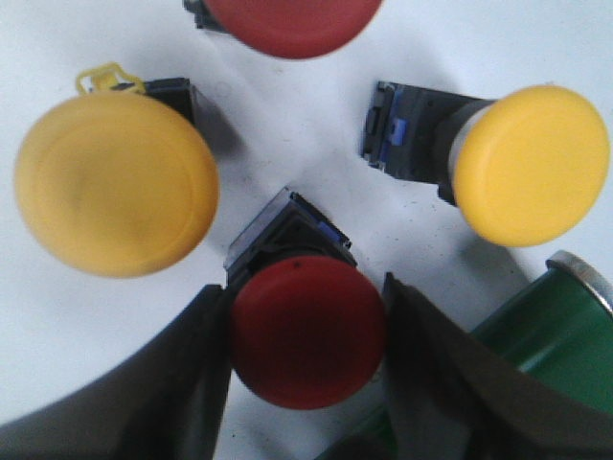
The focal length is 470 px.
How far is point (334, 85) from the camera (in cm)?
16.9
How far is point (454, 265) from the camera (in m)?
0.202
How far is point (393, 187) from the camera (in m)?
0.186
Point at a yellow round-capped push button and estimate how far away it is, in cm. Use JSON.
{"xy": [118, 182], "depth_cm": 9.1}
